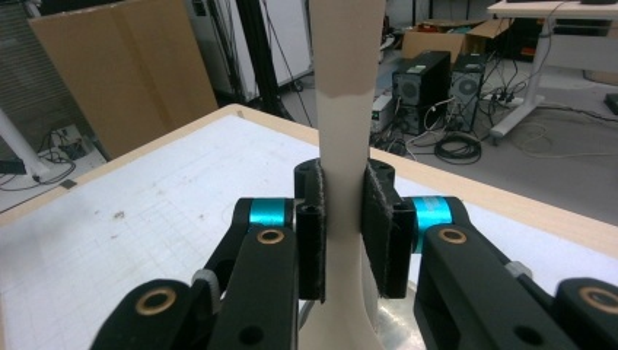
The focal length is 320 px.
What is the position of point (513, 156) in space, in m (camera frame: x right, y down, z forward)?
(0.966, -0.083, 1.484)

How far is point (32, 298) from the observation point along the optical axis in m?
0.412

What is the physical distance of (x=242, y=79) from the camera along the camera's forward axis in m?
1.767

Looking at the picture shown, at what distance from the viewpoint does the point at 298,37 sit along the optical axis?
8.086 feet

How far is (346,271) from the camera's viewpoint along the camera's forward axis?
0.383 feet

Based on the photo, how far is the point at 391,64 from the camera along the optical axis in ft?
9.105

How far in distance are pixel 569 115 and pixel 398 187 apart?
5.850 feet

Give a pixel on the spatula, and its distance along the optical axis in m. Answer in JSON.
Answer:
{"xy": [343, 131], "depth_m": 0.092}

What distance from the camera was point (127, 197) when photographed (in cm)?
57.0

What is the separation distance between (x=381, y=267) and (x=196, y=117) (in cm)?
218.6

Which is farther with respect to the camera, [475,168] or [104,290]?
[475,168]

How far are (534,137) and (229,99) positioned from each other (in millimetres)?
1949

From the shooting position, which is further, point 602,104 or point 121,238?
point 602,104

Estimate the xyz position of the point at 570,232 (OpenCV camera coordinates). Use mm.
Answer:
(302, 67, 362)

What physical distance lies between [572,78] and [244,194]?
2.431 metres

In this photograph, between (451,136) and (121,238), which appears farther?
(451,136)

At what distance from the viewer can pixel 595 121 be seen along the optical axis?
1598mm

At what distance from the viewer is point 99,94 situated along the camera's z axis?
5.691 feet
